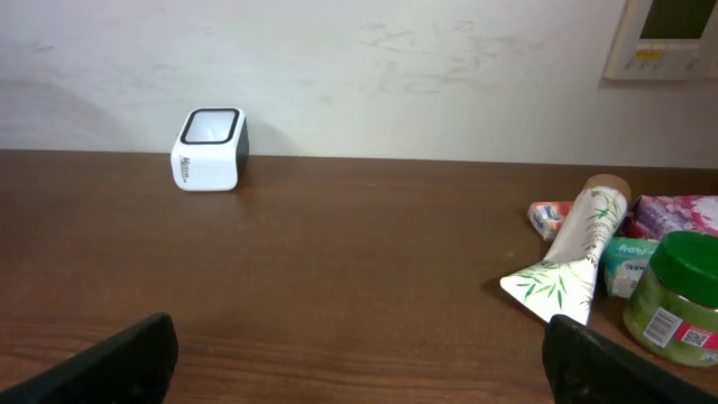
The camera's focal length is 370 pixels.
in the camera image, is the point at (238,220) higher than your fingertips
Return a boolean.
true

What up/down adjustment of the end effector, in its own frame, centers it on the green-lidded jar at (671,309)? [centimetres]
down 11.1 cm

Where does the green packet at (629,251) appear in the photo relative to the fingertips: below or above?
above

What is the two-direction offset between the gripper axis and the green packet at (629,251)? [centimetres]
right 26.9 cm, then down 12.2 cm

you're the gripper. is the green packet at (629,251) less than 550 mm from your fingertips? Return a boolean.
true

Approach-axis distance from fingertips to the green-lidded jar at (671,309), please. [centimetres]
13.9 cm

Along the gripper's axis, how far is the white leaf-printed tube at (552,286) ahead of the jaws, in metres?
0.185 m

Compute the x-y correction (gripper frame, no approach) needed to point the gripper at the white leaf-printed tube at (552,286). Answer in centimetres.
right 17.0 cm, then down 12.7 cm

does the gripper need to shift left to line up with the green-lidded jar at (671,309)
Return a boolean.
false

